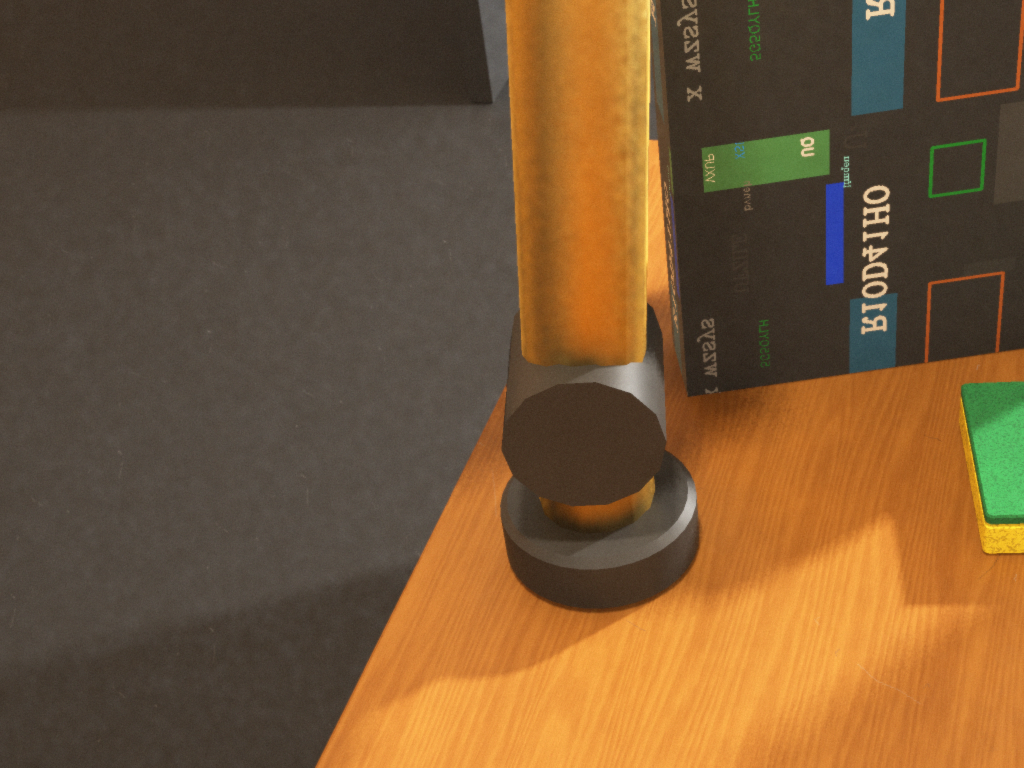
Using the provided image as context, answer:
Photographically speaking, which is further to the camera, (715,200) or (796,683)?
(715,200)

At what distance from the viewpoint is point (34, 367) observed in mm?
2173

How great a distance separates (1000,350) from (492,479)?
0.297 m

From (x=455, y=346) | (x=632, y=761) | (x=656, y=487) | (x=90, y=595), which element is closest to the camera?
(x=632, y=761)

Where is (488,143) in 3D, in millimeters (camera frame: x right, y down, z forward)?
(-35, -361, 2490)

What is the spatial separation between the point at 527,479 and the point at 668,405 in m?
0.183

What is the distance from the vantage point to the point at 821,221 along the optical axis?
0.873 m

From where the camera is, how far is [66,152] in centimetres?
262.7

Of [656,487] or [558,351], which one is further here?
[656,487]

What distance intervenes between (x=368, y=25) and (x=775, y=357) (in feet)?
6.761

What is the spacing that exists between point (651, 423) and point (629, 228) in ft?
0.309

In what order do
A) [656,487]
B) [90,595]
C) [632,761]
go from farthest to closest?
[90,595], [656,487], [632,761]

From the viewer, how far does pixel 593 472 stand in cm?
76.9

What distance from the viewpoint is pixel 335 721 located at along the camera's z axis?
1636 mm

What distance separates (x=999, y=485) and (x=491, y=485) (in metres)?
0.265

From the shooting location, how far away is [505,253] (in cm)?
225.1

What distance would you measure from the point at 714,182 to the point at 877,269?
11.0 cm

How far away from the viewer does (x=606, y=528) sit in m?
0.808

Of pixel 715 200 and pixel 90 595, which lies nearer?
pixel 715 200

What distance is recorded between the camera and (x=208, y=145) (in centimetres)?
258.9

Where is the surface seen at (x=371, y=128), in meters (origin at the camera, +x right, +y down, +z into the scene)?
(-0.218, -0.396, 2.569)

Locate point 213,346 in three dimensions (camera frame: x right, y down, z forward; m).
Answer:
(-0.389, -0.049, 2.162)

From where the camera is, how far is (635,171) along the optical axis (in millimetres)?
696
